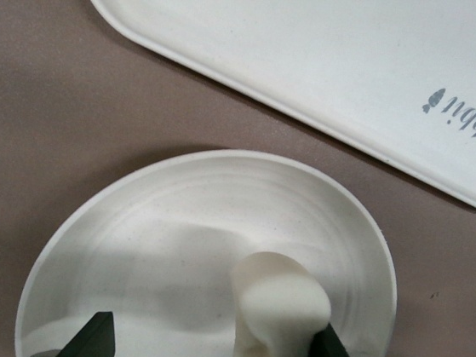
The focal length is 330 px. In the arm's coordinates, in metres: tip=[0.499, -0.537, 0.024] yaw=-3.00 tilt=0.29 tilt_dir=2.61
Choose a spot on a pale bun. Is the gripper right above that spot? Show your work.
Pale bun: pixel (276, 319)
Spot straight below the gripper: (203, 305)
Error right in the picture: about 0.022 m
Error up in the picture: about 0.025 m (measured parallel to the ground, though from here the point appears below the landing spot)
Picture right, in the arm's axes = (cos(yaw), sin(yaw)) = (cos(-3.00), sin(-3.00)) = (-0.990, -0.141)
Picture up, in the arm's axes = (-sin(yaw), cos(yaw)) = (0.141, -0.990)
Move = error right * picture right + error up * picture up = 0.022 * (-0.990, -0.141) + 0.025 * (0.141, -0.990) = (-0.018, -0.028) m
Target = tip + move = (0.499, -0.537) + (-0.018, -0.028) = (0.481, -0.565) m
Length of the move = sqrt((-0.018)^2 + (-0.028)^2) = 0.033 m
Lined up (within 0.02 m)? 0.033 >= 0.02, so no
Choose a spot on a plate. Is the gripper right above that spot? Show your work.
Plate: pixel (170, 221)
Spot straight below the gripper: (203, 305)
Error right in the picture: about -0.015 m
Error up in the picture: about 0.053 m
Picture right, in the arm's axes = (cos(yaw), sin(yaw)) = (cos(-3.00), sin(-3.00)) = (-0.990, -0.141)
Picture up, in the arm's axes = (-sin(yaw), cos(yaw)) = (0.141, -0.990)
Move = error right * picture right + error up * picture up = -0.015 * (-0.990, -0.141) + 0.053 * (0.141, -0.990) = (0.022, -0.050) m
Target = tip + move = (0.499, -0.537) + (0.022, -0.050) = (0.521, -0.587) m
Length of the move = sqrt(0.022^2 + (-0.050)^2) = 0.055 m
Lined up (within 0.02 m)? 0.055 >= 0.02, so no
